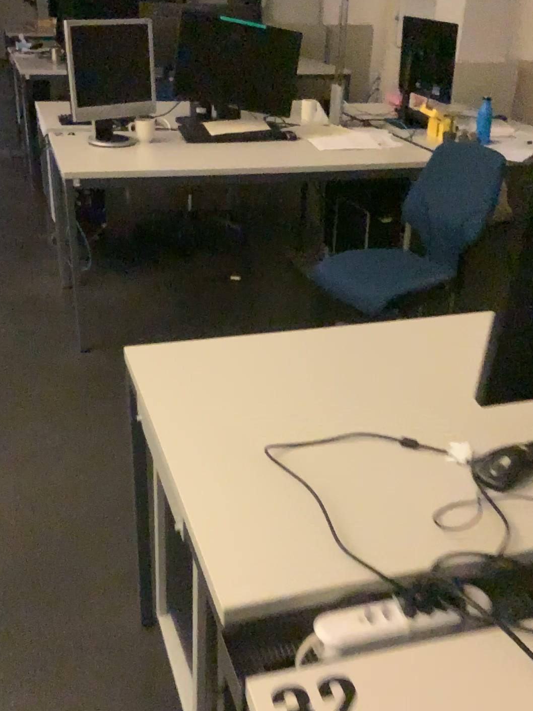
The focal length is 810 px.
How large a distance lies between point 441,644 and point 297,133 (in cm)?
321

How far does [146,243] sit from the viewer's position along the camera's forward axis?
4.54 meters

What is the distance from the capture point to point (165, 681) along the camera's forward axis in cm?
171

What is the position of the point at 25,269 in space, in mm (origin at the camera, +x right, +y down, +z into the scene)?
(-1251, -443, 4235)

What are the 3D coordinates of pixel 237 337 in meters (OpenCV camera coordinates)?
(-0.06, -0.04, 1.73)

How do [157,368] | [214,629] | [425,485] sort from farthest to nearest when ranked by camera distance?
[157,368]
[425,485]
[214,629]

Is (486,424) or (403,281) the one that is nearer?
(486,424)

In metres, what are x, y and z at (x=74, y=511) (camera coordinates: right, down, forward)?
(-0.56, 0.45, 2.34)

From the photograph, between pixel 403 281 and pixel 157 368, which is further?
pixel 403 281

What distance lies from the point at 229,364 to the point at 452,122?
2.99m

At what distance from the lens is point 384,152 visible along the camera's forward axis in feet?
11.8

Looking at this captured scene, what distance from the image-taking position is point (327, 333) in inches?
68.3

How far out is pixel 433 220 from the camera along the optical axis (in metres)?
3.19

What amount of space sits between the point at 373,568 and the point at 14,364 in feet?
8.03

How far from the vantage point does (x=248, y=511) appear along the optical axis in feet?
3.79

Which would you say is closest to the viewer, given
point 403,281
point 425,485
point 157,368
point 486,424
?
point 425,485

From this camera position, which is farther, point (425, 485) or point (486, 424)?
point (486, 424)

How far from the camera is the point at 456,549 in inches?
43.4

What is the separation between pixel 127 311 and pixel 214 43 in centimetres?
125

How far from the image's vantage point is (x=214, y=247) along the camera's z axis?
15.1ft

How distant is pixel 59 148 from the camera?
3418 mm

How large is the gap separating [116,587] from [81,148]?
2.04 m

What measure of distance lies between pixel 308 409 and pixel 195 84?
2.61 m
